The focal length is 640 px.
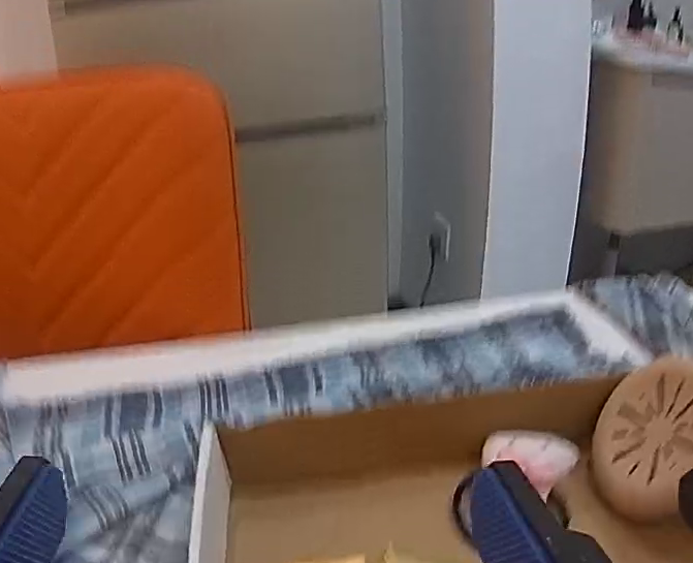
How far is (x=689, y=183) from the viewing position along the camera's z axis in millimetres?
1422

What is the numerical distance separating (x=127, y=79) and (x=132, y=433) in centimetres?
25.8

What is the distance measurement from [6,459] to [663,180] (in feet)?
4.864

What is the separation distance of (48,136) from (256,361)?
238 millimetres

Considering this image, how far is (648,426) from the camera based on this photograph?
0.285 metres

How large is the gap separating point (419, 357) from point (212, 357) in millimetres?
136

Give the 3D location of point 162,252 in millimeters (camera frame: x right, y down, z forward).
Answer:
(-130, -21, 439)

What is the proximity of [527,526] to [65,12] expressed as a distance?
0.955 metres

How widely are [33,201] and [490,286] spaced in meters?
1.075

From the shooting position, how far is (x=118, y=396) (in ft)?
1.186

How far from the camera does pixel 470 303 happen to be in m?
1.424

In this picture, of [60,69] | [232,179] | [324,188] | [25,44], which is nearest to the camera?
[232,179]

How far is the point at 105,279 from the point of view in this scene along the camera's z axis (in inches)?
17.89

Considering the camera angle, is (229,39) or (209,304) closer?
(209,304)

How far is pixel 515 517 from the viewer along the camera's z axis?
9.5 cm

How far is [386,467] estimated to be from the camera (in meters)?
0.310

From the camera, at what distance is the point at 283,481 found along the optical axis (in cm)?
30.3

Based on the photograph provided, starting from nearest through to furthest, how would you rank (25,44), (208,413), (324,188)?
(208,413)
(324,188)
(25,44)

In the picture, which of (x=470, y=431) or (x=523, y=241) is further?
(x=523, y=241)

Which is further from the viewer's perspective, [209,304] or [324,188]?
[324,188]

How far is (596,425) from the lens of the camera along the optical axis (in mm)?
311

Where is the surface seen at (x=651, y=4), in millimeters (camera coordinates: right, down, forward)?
(931, -815, 1612)

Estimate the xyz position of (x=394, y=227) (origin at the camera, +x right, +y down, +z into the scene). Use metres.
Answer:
(0.131, -0.146, 1.734)
